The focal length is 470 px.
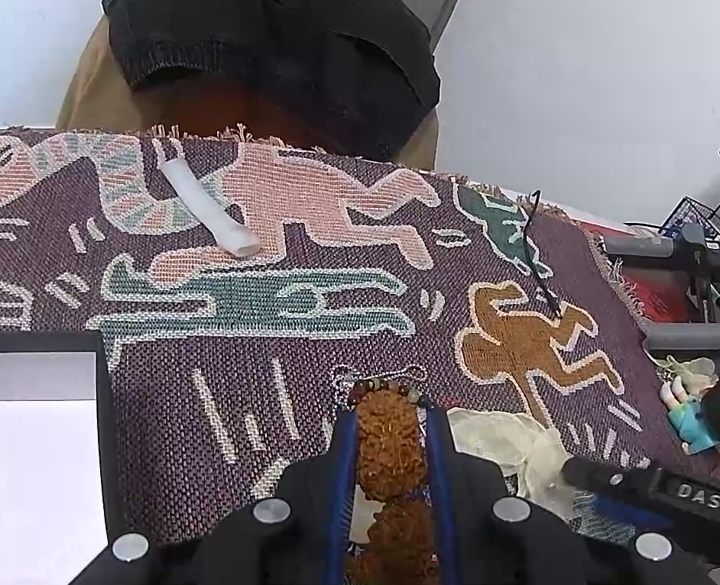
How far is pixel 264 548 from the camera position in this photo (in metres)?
0.069

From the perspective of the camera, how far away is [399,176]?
0.456m

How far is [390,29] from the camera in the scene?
57.6 cm

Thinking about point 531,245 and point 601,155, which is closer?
point 531,245

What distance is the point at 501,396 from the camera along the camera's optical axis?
12.75 inches

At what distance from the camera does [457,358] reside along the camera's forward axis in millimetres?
336

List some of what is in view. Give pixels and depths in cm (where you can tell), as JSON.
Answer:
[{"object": "white roll", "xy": [209, 202], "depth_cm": 35.5}, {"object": "black cable", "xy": [530, 260]}, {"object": "purple patterned cloth", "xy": [278, 328], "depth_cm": 30.1}, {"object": "brown rough-bead bracelet", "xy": [392, 502]}, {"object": "black garment", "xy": [270, 30], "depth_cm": 51.9}]

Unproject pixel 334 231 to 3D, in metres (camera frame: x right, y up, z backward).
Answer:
(-0.022, 0.051, -0.394)

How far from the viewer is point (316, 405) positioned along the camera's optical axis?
0.892ft

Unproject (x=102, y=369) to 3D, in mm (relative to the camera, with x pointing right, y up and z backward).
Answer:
(-114, -33, -183)

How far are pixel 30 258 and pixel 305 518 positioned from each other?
29.7 centimetres

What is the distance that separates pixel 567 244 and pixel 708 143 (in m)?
0.548

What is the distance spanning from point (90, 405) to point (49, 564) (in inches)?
3.46

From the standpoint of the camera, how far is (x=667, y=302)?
527mm

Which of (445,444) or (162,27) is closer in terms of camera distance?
(445,444)

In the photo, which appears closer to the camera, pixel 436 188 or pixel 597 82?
pixel 436 188

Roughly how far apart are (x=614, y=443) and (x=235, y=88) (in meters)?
0.556

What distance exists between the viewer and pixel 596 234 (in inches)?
22.21
